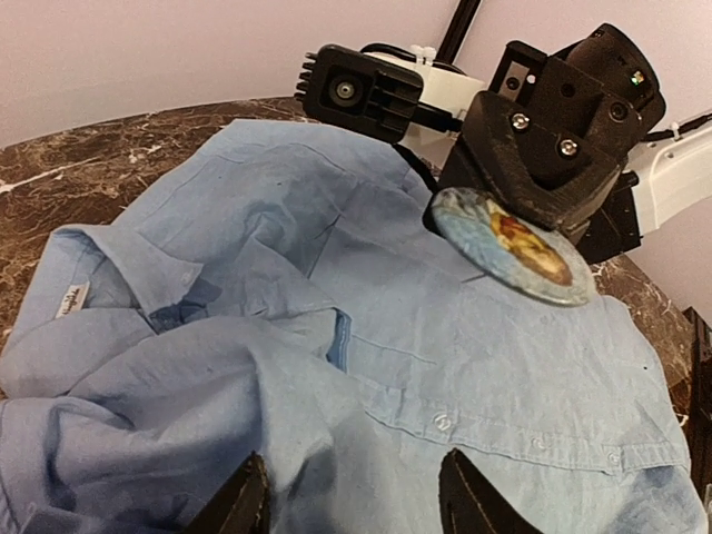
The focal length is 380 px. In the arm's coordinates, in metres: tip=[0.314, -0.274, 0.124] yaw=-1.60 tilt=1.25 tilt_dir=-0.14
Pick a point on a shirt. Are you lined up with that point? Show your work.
Shirt: pixel (275, 310)
Where the gripper would land, going straight down: (288, 521)
Gap right in the picture: about -0.023 m
Gap up in the picture: about 0.111 m
Picture right, in the arm's axes = (cos(yaw), sin(yaw)) = (cos(-1.60), sin(-1.60)) = (-0.029, -1.000)
Picture up, in the arm's axes = (-sin(yaw), cos(yaw)) = (1.000, -0.029)
Move = gap right * picture right + gap up * picture up = -0.023 * (-0.029, -1.000) + 0.111 * (1.000, -0.029) = (0.112, 0.020) m
New position = tip + move = (0.314, -0.274) + (0.112, 0.020) = (0.426, -0.254) m
Length of the move = sqrt(0.112^2 + 0.020^2) = 0.114 m
Lined up (within 0.02 m)? 0.114 >= 0.02, so no
